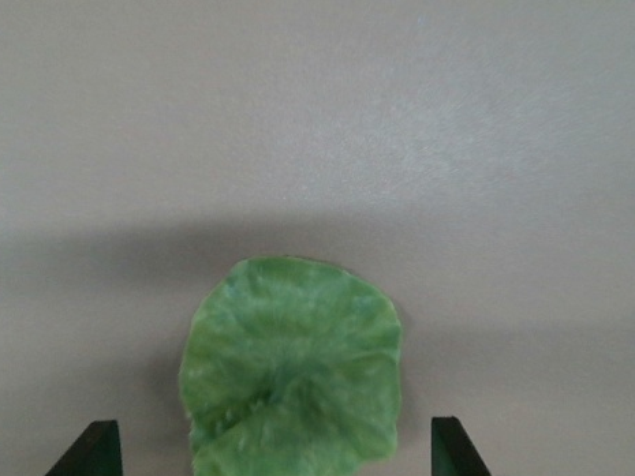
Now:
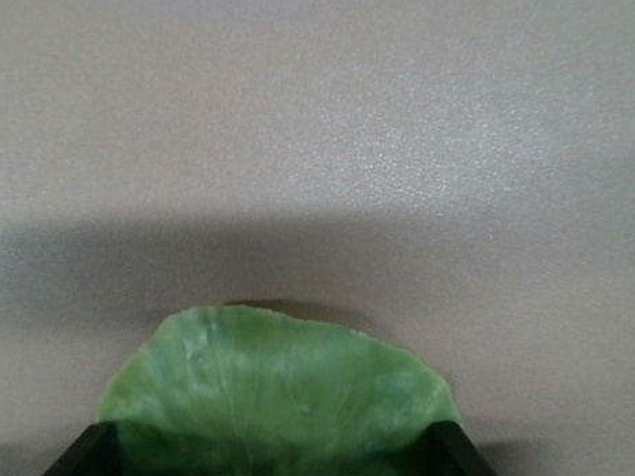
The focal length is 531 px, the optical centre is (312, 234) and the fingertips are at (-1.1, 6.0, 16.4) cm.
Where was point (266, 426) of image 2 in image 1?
[291, 318]
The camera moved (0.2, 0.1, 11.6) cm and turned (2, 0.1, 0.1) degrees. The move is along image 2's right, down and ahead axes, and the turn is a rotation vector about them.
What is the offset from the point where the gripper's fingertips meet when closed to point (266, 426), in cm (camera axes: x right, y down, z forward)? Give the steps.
Same point in image 1: (291, 318)
Lens distortion: small
Corrected for the turn = (291, 318) rotated by (-2, -0.1, -0.1) degrees = (290, 337)
Shift in y = 337 - 426 = -89 px
Pixels from centre = 337 - 234 = 103 px
Depth = (focal length * move down - pixels from centre * move ahead) / shift = (531 * 0.1 - 103 * 11.6) / (-89) = (53.1 - 1194.8) / (-89) = -1141.7 / (-89) = 12.8 cm
Right of the camera = (x - centre x) * depth / focal length = (266 - 312) * 12.8 / 531 = -1.1 cm
Down from the camera = (y - centre y) * depth / focal length = (426 - 234) * 12.8 / 531 = 4.6 cm
Offset = (right, down, depth) - fingertips = (-1.1, 4.6, 12.8) - (-1.1, 6.0, 16.4) = (0.0, -1.4, -3.6) cm
If I closed now, would that point be between the fingertips? maybe
